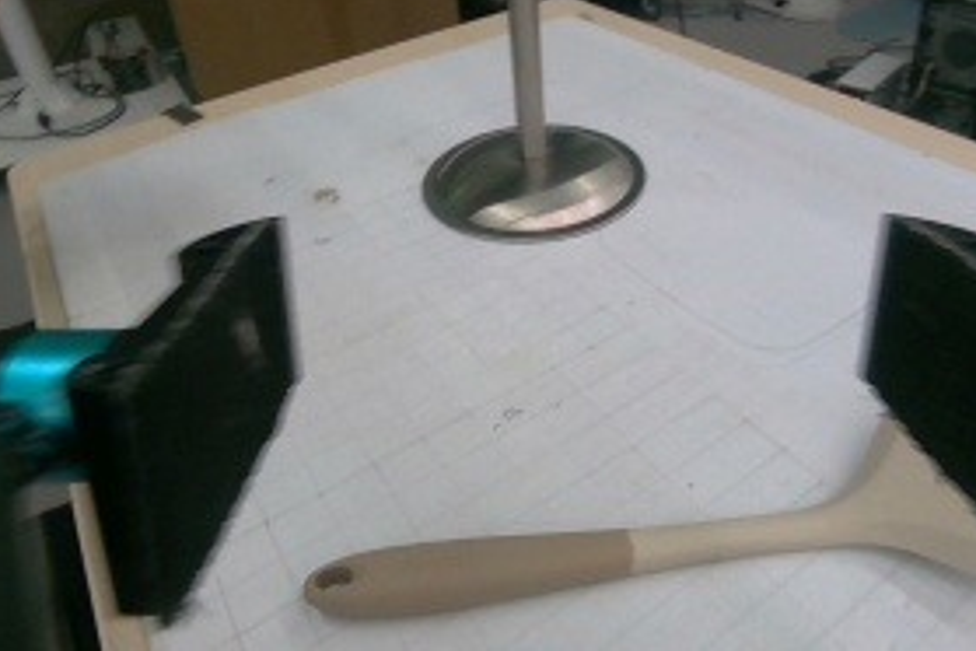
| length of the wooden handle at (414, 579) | 116 mm. |
